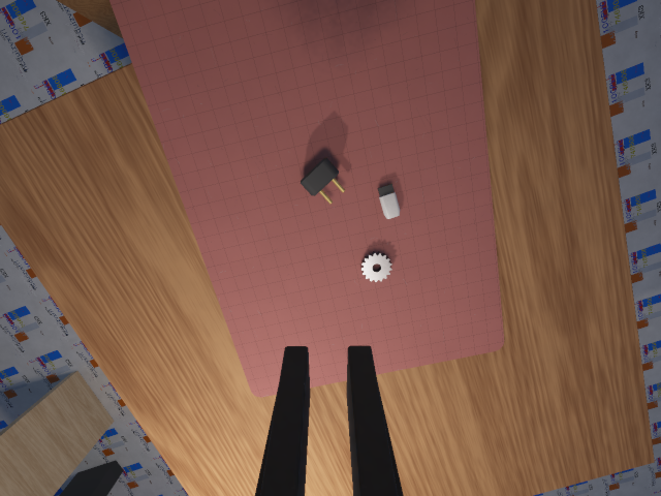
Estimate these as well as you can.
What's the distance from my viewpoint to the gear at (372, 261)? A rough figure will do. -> The gear at (372, 261) sits about 38cm away.
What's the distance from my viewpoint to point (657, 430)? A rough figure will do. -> Point (657, 430) sits about 135cm away.
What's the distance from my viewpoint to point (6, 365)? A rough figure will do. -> Point (6, 365) sits about 125cm away.
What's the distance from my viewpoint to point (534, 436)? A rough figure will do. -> Point (534, 436) sits about 47cm away.
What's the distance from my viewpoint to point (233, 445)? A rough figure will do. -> Point (233, 445) sits about 47cm away.
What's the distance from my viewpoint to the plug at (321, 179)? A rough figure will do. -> The plug at (321, 179) sits about 33cm away.
